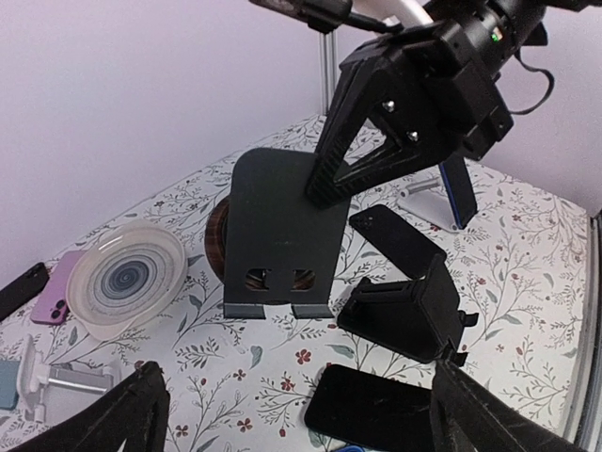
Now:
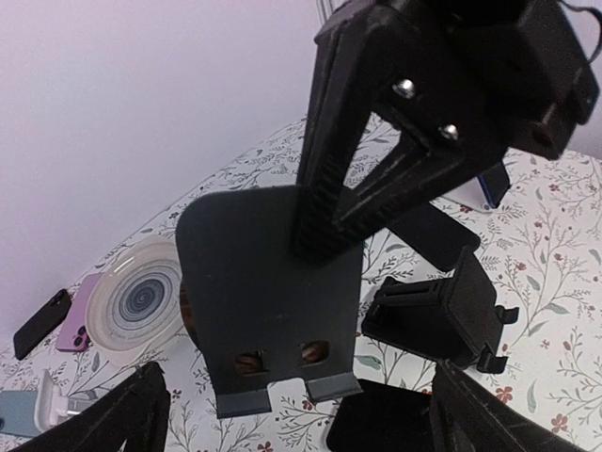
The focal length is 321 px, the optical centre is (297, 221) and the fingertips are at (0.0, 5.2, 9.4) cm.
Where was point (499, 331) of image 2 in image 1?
[460, 332]
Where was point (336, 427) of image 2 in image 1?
[313, 406]
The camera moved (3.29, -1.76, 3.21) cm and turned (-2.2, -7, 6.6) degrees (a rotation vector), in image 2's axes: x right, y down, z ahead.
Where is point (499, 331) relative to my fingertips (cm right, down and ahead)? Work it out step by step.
Same point in image 1: (460, 332)
Lens distortion: too large to triangulate
Depth ~ 24.0 cm
Right of the camera ~ 18.3 cm
Down from the camera ~ 10.0 cm
From the fingertips = (right, down, depth) - fingertips = (18.3, 10.0, 24.0) - (0.0, 5.2, 9.4) = (18.3, 4.8, 14.6) cm
Between the fingers? no
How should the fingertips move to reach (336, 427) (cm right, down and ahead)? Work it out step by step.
Same point in image 1: (313, 406)
Lens distortion: too large to triangulate
Depth ~ 23.0 cm
Right of the camera ~ 3.2 cm
Down from the camera ~ 17.2 cm
From the fingertips = (right, down, depth) - fingertips = (3.2, 17.2, 23.0) - (0.0, 5.2, 9.4) = (3.2, 12.0, 13.6) cm
Between the fingers? no
